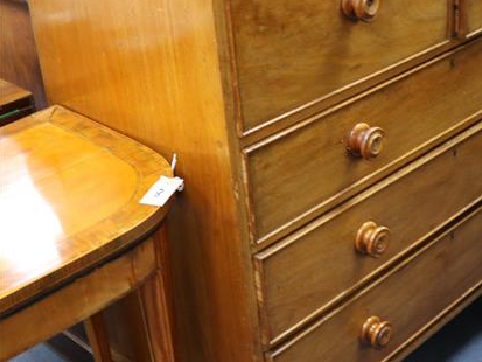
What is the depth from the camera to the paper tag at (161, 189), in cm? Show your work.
Edges: (145, 205), (179, 177)
Actual span parallel to the image plane ≈ 6.1 cm
Span in pixels = √((179 − 145)² + (205 − 177)²) = 44 px
Focal length ≈ 860 px
Depth = focal length × actual span / span in pixels = 860 × 6.1 / 44 = 119.2 cm
